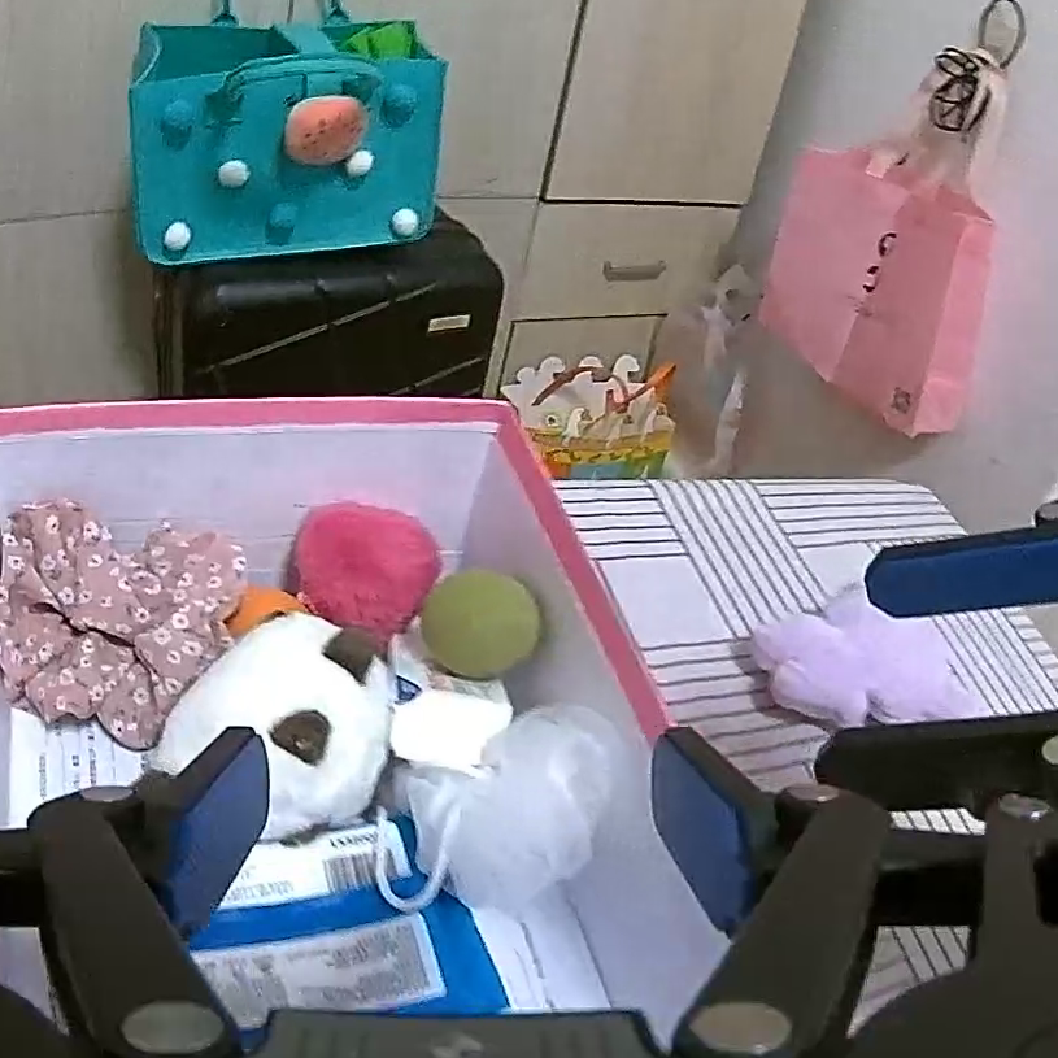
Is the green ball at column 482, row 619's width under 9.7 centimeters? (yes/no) Yes
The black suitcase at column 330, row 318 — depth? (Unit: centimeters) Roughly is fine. 94 centimeters
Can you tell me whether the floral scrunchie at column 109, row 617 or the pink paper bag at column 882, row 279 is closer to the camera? The floral scrunchie
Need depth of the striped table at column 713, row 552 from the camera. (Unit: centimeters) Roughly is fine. 51 centimeters
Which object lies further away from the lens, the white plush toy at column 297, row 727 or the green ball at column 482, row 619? The green ball
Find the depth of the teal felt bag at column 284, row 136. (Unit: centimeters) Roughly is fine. 82 centimeters
